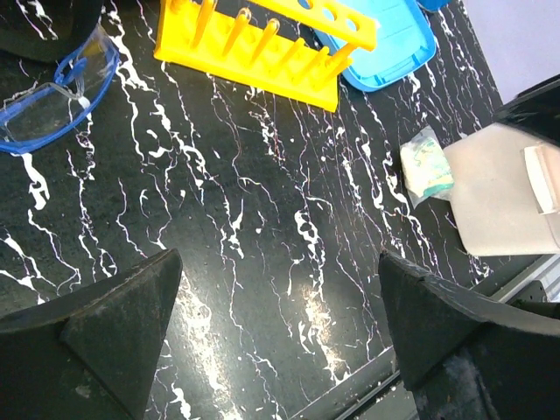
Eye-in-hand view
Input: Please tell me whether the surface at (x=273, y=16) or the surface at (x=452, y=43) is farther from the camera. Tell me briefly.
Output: It would be the surface at (x=452, y=43).
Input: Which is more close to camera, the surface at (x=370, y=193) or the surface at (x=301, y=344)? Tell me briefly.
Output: The surface at (x=301, y=344).
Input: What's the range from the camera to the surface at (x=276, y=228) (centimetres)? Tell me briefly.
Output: 39.0 centimeters or so.
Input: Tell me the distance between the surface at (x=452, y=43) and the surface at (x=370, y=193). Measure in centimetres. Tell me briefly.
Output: approx 41.2 centimeters
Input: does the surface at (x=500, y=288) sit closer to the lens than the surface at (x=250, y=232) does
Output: no
